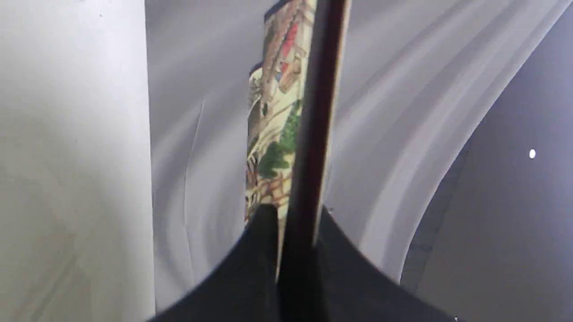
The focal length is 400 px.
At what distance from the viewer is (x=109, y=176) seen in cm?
31.1

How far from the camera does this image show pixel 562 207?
10.222ft

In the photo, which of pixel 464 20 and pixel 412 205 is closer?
pixel 464 20

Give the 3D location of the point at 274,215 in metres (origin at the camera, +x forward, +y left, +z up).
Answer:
(0.108, 0.002, -0.021)

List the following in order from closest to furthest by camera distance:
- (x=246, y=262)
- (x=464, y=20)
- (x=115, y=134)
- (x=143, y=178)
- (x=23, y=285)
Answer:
(x=246, y=262)
(x=23, y=285)
(x=115, y=134)
(x=143, y=178)
(x=464, y=20)

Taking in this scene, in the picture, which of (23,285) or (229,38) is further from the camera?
(229,38)

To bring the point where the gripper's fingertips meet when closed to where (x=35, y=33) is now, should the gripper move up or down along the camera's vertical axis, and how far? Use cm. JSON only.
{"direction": "up", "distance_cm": 8.0}

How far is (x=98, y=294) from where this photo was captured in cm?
31.0

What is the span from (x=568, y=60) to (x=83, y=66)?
3.683 m

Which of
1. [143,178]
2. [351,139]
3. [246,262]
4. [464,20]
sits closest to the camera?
[246,262]

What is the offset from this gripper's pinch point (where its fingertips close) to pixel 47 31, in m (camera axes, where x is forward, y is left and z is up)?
(0.084, 0.120, 0.083)

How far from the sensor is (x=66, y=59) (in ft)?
0.747

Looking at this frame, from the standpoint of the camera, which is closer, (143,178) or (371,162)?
(143,178)

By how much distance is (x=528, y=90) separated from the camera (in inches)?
127.45

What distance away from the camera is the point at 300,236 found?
0.318ft

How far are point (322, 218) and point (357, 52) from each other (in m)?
1.164

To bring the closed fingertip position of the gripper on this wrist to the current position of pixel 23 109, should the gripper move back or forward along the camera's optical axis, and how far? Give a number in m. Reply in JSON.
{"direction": "forward", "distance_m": 0.071}

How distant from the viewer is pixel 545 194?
322.8 centimetres

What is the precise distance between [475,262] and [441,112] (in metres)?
2.481

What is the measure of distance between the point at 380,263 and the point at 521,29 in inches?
37.29

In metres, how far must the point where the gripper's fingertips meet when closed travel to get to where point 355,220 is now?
1.397

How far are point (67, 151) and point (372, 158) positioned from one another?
119.9cm

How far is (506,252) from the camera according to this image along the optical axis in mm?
3204

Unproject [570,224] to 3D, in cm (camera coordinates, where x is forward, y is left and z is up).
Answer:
(303.9, -216.9, -65.1)

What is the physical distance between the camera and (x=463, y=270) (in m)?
3.269

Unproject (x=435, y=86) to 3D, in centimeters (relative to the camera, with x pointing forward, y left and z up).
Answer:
(125.0, -47.5, 15.9)

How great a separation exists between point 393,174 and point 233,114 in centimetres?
57.8
